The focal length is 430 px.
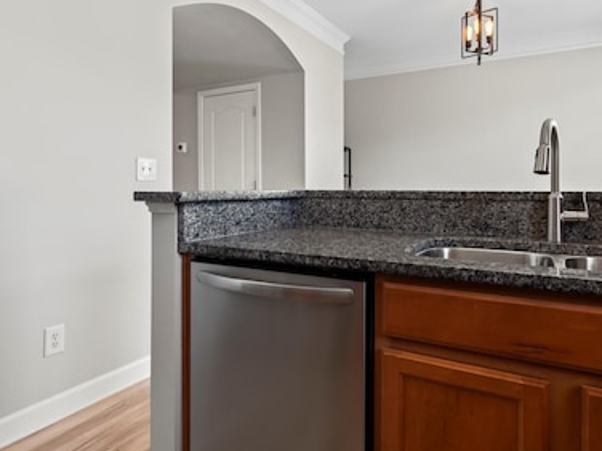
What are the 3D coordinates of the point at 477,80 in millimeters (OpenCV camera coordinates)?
(2022, -1657, 4618)

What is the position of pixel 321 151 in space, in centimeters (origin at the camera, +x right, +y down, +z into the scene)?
(21, -73, 408)

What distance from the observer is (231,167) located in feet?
15.4

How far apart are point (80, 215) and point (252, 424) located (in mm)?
1319

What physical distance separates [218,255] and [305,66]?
2945 millimetres

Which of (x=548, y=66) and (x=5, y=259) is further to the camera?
(x=548, y=66)

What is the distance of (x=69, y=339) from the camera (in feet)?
6.67

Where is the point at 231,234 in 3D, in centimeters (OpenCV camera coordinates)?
(-22, 2, 146)

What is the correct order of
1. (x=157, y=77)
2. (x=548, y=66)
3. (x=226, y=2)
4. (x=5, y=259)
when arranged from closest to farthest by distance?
(x=5, y=259) → (x=157, y=77) → (x=226, y=2) → (x=548, y=66)

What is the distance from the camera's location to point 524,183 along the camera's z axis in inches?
175

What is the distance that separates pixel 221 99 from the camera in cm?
473

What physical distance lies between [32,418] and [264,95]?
3.13 m

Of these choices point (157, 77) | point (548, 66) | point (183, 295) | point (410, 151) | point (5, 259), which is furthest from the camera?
point (410, 151)

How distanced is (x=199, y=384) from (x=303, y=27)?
322 cm

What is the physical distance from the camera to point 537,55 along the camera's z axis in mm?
4264

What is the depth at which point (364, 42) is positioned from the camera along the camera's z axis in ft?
14.5

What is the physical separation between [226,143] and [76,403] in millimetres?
3147

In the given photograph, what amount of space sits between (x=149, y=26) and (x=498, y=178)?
3.83 metres

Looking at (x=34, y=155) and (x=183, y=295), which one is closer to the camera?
(x=183, y=295)

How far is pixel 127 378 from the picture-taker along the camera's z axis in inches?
90.5

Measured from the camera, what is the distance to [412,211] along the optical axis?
1548 mm

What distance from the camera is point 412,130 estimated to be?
198 inches

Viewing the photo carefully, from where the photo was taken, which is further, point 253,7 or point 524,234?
point 253,7
